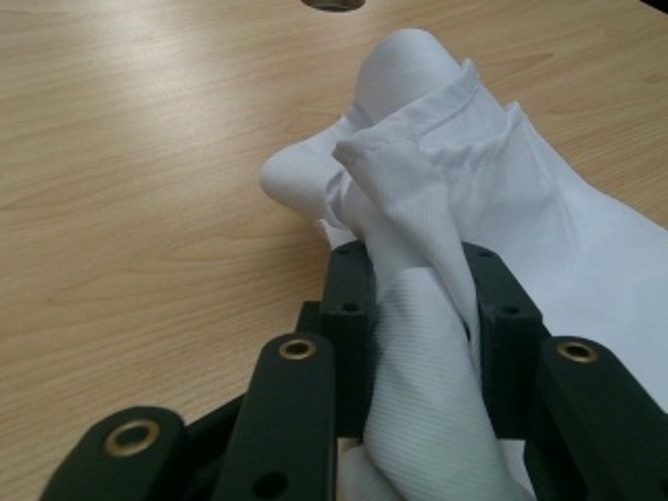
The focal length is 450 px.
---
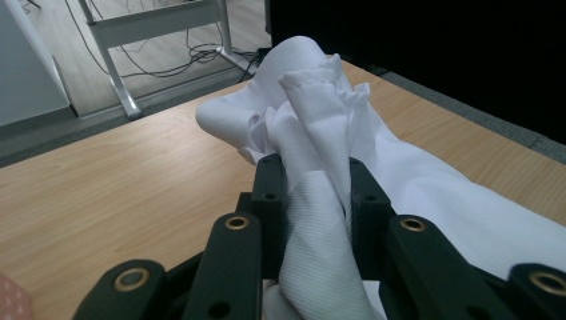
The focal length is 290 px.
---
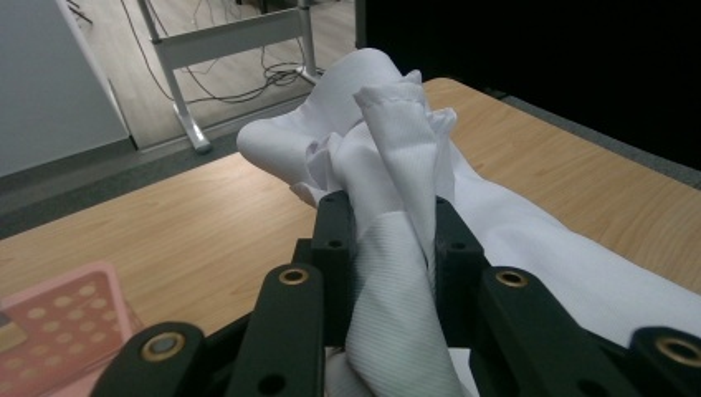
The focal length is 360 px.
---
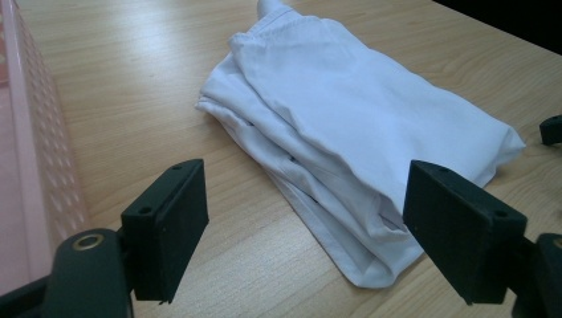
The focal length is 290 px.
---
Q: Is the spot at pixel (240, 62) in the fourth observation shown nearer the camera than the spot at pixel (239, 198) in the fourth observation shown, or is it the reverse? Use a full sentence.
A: The spot at pixel (240, 62) in the fourth observation shown and the spot at pixel (239, 198) in the fourth observation shown differ in depth, and the closer of them is the spot at pixel (239, 198) in the fourth observation shown.
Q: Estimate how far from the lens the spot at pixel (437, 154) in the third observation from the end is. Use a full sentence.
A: From the lens, the spot at pixel (437, 154) in the third observation from the end is about 374 millimetres away.
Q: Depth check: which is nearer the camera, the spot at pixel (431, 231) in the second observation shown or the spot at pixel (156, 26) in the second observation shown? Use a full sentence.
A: Weighing the spot at pixel (431, 231) in the second observation shown against the spot at pixel (156, 26) in the second observation shown for camera distance, the nearer is the spot at pixel (431, 231) in the second observation shown.
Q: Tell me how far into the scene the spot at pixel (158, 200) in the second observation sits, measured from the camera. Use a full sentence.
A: The camera is separated from the spot at pixel (158, 200) in the second observation by 325 millimetres.
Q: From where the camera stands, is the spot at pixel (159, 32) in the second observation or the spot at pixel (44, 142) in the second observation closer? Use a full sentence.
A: Looking at the spot at pixel (159, 32) in the second observation and the spot at pixel (44, 142) in the second observation, what sits nearer the lens is the spot at pixel (44, 142) in the second observation.
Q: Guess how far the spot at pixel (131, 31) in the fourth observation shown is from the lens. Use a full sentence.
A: From the lens, the spot at pixel (131, 31) in the fourth observation shown is about 336 millimetres away.
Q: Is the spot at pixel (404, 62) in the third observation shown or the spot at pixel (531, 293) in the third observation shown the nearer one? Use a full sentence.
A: The spot at pixel (404, 62) in the third observation shown and the spot at pixel (531, 293) in the third observation shown differ in depth, and the closer of them is the spot at pixel (531, 293) in the third observation shown.
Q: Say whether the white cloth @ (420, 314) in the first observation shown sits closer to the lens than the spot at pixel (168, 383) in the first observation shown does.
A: Yep
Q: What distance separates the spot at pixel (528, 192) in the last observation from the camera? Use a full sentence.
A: The spot at pixel (528, 192) in the last observation sits 210 millimetres from the camera.
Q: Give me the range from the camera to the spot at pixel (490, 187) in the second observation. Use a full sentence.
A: The depth of the spot at pixel (490, 187) in the second observation is 332 millimetres.
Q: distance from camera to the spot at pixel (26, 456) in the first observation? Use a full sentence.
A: The distance between the lens and the spot at pixel (26, 456) in the first observation is 135 millimetres.
